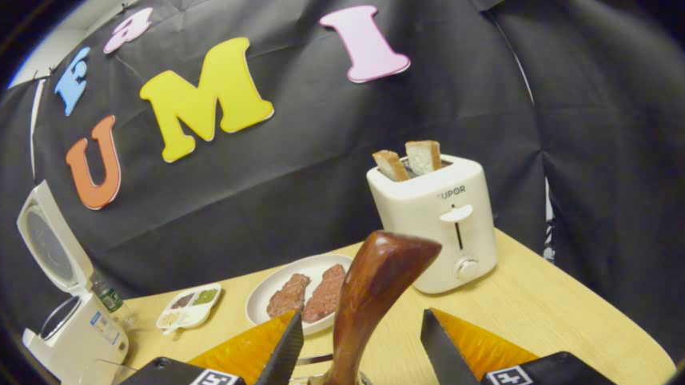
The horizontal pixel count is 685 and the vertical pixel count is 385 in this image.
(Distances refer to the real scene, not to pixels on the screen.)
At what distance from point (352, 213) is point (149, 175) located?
62.8 cm

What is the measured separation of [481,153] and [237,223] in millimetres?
723

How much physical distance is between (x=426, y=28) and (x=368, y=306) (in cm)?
79.6

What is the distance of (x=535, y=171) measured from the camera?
2.137ft

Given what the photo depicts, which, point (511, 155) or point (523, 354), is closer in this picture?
point (523, 354)

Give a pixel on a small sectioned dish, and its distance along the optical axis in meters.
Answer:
(189,307), 0.426 meters

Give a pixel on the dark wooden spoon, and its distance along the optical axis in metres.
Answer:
[384, 259], 0.089 metres

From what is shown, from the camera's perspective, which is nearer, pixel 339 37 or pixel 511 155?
pixel 339 37

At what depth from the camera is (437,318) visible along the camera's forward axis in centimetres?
11.5

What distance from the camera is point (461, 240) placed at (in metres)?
0.27

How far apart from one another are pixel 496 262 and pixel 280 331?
1.068 ft

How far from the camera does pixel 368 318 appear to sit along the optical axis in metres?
0.09

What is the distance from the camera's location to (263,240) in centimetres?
67.6

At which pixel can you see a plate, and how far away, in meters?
[264, 299], 0.401 meters

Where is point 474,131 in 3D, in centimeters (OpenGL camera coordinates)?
(36.7, 20.5, -63.6)

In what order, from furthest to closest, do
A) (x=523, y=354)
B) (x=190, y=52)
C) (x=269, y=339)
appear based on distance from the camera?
(x=190, y=52)
(x=269, y=339)
(x=523, y=354)

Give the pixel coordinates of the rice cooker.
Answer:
(72, 323)

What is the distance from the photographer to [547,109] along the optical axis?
0.52 metres

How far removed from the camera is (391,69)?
1.946 ft

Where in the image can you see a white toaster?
(436, 223)

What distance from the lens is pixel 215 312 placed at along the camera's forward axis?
1.332 feet

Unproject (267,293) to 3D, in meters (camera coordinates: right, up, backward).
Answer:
(-0.140, -0.206, -0.418)
